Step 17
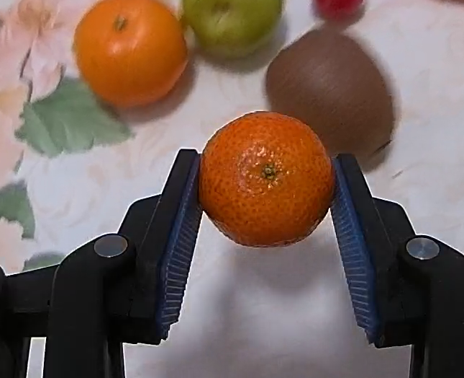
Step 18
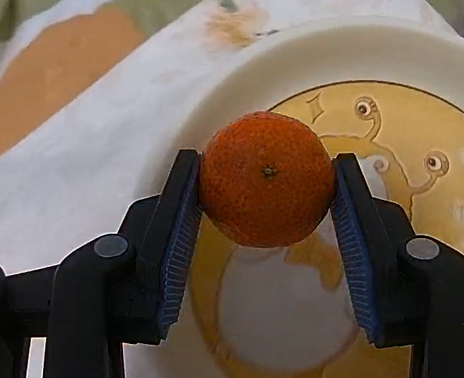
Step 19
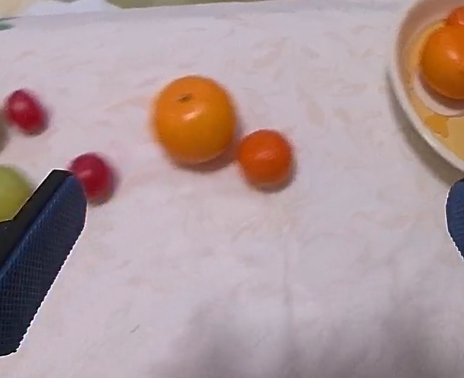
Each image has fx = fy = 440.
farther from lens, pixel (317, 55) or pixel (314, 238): pixel (317, 55)
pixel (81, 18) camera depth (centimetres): 37.3
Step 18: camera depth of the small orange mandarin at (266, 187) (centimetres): 10.1
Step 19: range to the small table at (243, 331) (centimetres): 26.8
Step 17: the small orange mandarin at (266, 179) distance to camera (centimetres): 10.1
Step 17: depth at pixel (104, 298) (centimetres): 7.5
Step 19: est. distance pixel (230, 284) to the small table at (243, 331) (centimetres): 3.2
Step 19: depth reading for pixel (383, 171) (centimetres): 30.0
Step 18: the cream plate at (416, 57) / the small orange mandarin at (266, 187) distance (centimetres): 12.8
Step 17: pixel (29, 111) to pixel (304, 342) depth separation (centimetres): 4.9
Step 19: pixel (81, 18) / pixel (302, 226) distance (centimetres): 27.0
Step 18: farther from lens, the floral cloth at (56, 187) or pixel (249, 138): floral cloth at (56, 187)
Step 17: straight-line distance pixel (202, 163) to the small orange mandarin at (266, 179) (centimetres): 1.8
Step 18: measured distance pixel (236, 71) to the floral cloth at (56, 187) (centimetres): 9.6
